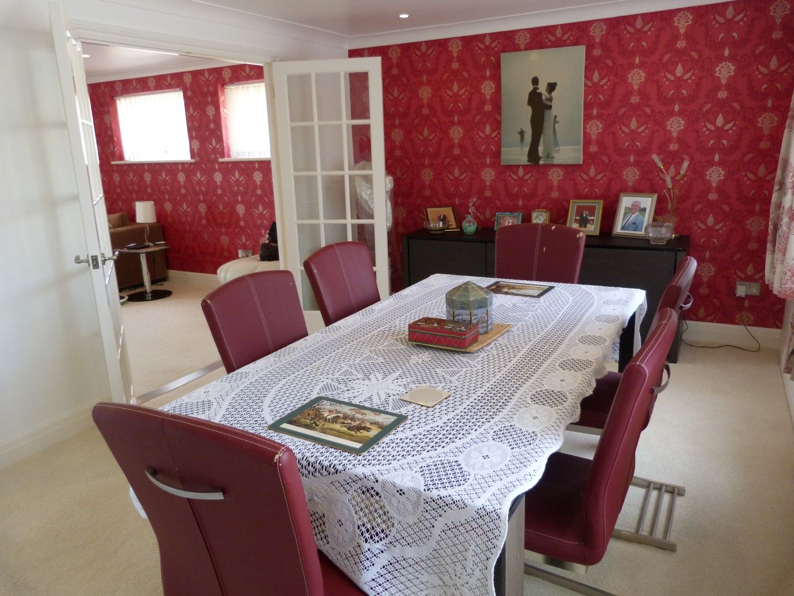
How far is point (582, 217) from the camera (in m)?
4.114
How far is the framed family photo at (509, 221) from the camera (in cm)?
441.0
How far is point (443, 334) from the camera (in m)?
1.995
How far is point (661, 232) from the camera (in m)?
3.688
